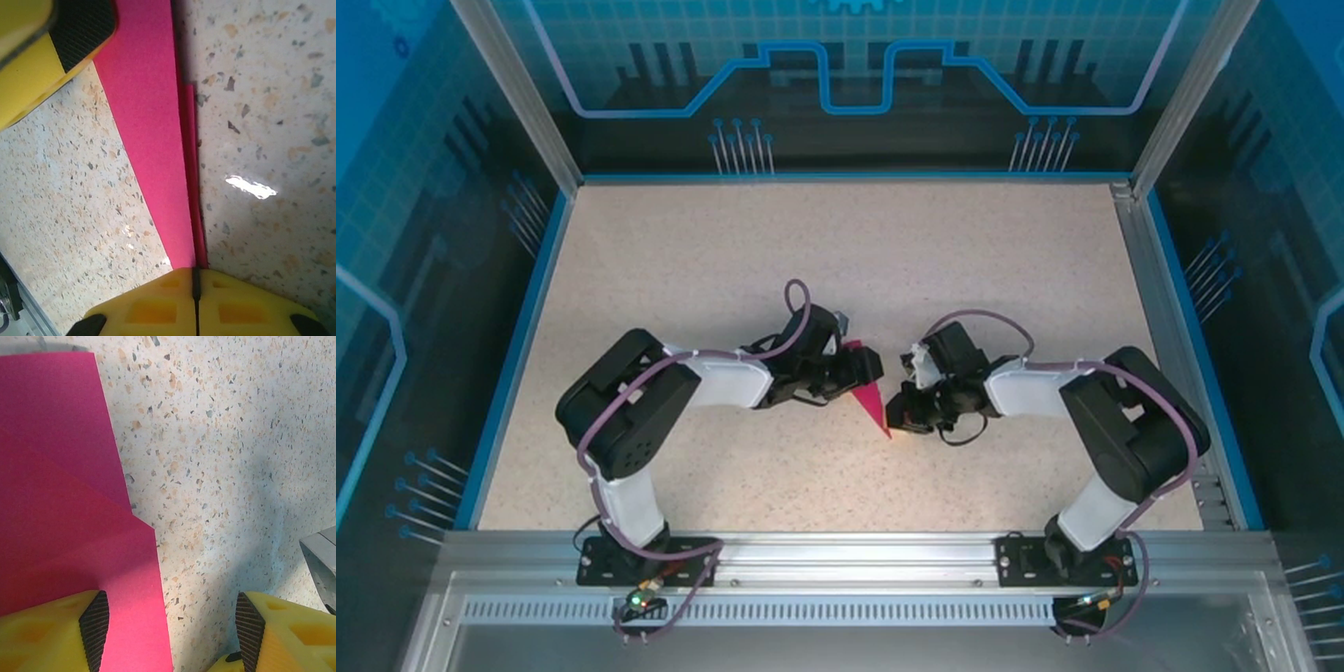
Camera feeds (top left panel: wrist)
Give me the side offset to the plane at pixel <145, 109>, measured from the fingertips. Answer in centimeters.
1.6 left
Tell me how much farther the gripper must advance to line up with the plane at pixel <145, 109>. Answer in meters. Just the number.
0.021
